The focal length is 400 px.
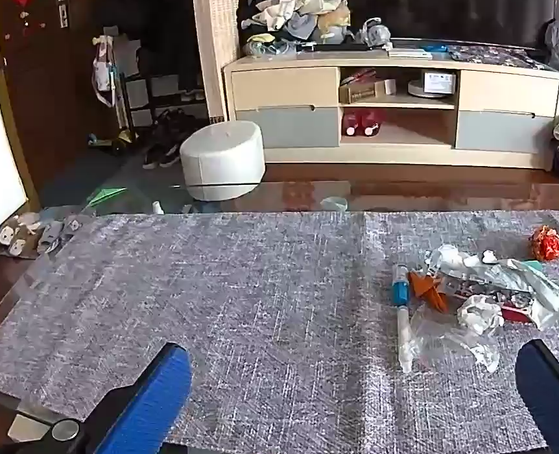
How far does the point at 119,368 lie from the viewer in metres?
0.396

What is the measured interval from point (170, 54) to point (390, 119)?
120.9 cm

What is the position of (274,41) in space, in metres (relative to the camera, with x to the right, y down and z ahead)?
(-0.051, -0.852, 1.717)

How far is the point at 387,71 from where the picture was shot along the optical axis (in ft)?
5.369

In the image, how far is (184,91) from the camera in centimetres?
200.7

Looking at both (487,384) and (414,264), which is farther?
(414,264)

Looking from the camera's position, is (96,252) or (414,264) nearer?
(414,264)

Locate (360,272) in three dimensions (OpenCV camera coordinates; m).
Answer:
(0.099, 0.056, 0.482)

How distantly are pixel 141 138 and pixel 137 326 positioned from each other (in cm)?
197.6

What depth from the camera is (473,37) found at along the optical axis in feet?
5.368

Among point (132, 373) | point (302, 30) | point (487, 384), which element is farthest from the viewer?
point (302, 30)

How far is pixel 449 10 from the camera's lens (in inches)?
63.13

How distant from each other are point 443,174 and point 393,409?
57.37 inches

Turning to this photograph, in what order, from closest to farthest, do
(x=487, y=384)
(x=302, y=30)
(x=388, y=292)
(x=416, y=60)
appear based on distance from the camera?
(x=487, y=384) < (x=388, y=292) < (x=416, y=60) < (x=302, y=30)

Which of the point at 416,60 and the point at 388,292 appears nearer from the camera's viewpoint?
the point at 388,292

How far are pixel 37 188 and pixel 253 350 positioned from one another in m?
2.091

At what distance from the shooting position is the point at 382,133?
1749 mm

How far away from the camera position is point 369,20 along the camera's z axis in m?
1.661

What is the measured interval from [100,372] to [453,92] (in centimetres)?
160.8

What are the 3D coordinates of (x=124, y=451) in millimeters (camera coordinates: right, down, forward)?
(-36, 47, 72)

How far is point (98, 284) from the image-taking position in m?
0.532

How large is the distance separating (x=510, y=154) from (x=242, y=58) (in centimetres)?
131.2

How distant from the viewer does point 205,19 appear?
4.833 feet
